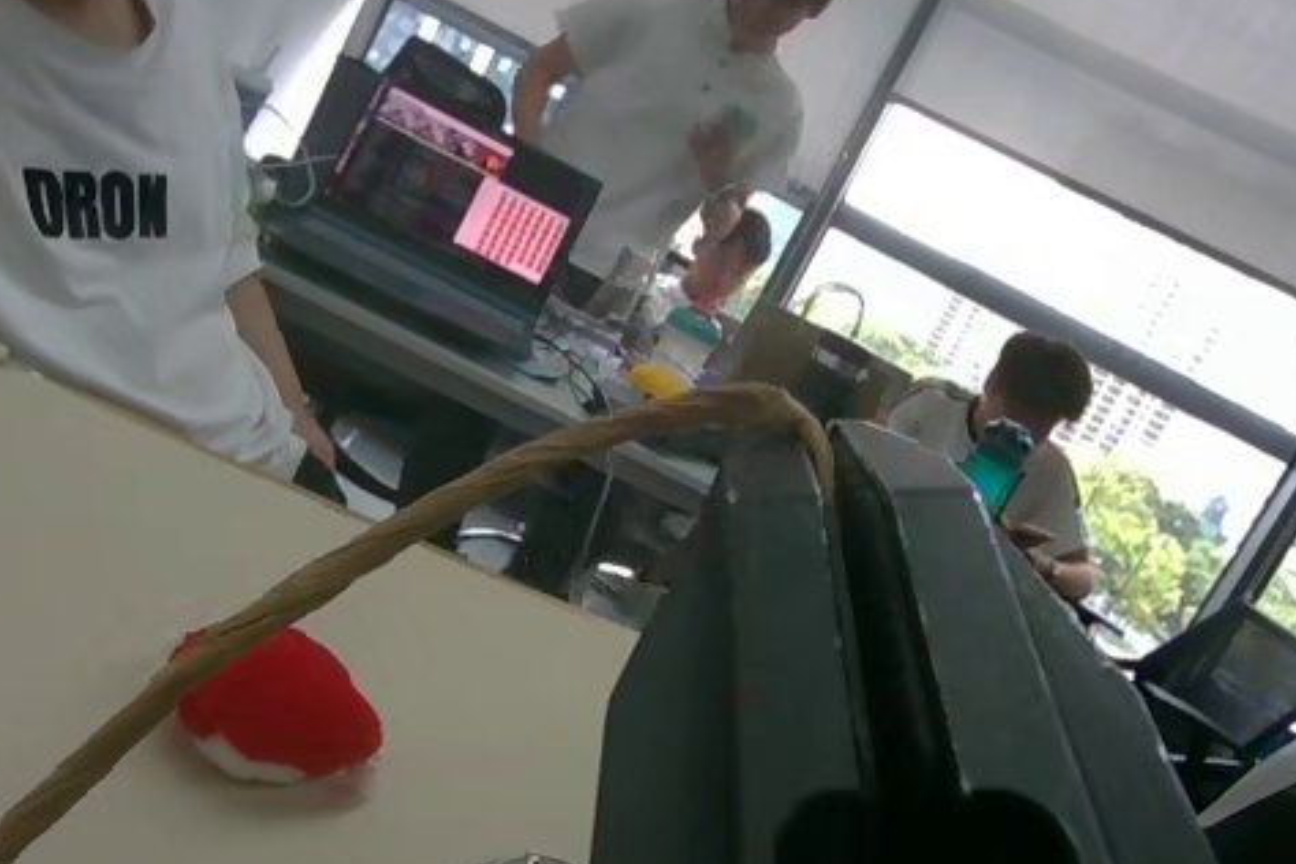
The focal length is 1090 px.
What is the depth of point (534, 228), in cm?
141.8
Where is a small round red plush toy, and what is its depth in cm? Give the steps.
Position in the image: (258, 736)
Edges: (218, 767), (352, 678)
Apparent size = sqrt((352 - 218)**2 + (767 - 678)**2) = 161 px
Physical size ~ 5.6 cm
Depth = focal length * physical size / apparent size = 1090 * 5.6 / 161 = 37.9 cm
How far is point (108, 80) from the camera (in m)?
0.832
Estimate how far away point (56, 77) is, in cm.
80.3
